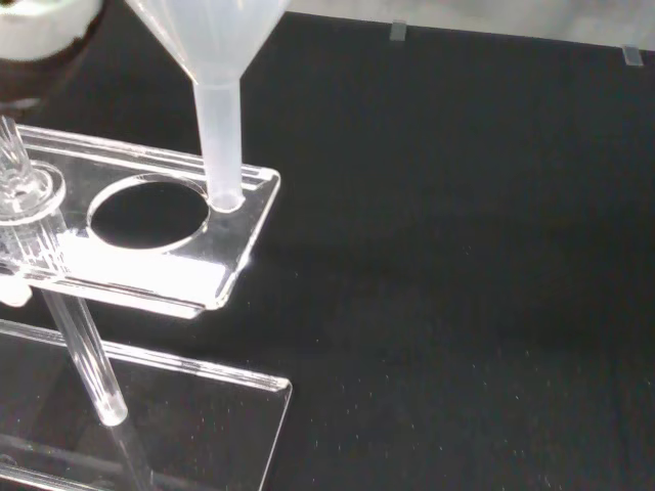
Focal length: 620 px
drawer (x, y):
Not visible.
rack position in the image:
(238, 239)
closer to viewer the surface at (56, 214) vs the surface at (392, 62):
The surface at (56, 214).
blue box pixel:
Blue box not visible.
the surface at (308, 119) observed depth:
61 centimeters.
